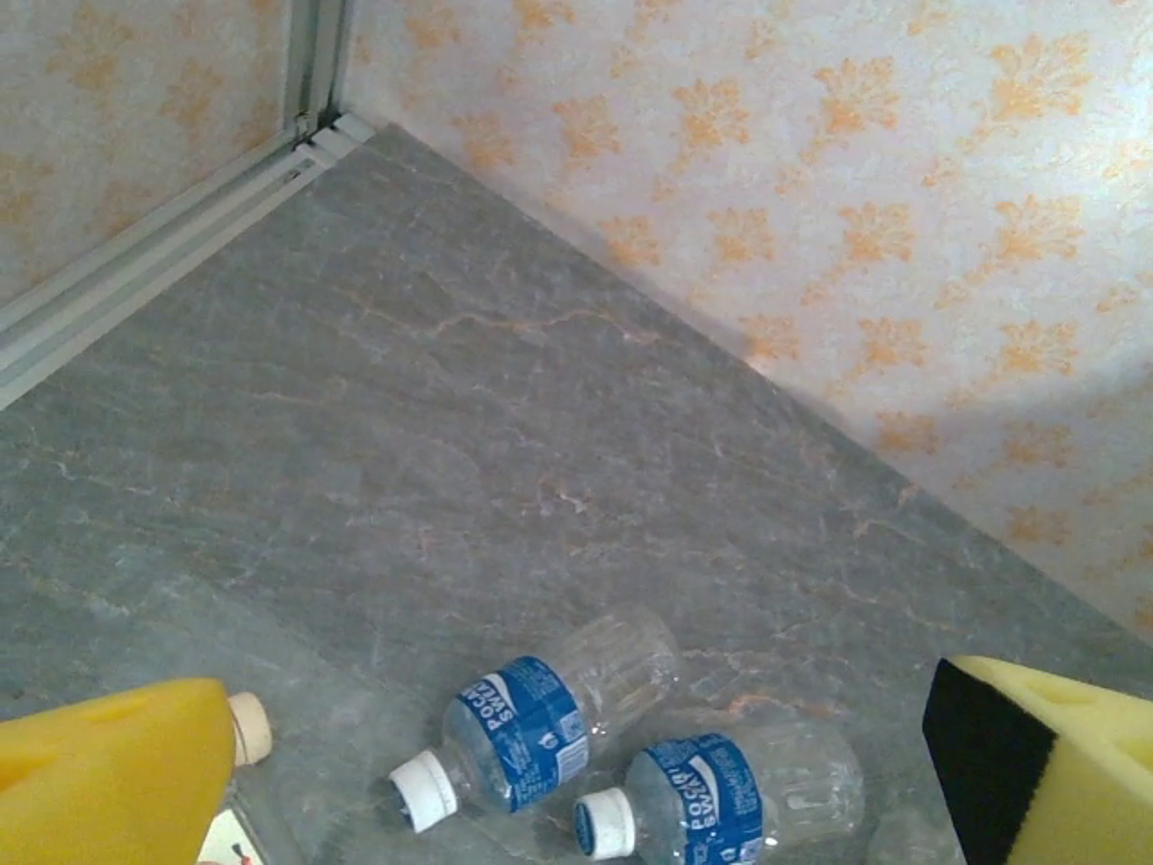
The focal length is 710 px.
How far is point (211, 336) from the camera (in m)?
0.440
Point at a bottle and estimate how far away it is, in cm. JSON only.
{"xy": [530, 721], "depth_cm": 33.7}
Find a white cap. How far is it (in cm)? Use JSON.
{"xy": [422, 783], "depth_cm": 32.3}
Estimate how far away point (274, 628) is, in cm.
37.3
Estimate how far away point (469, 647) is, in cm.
40.7
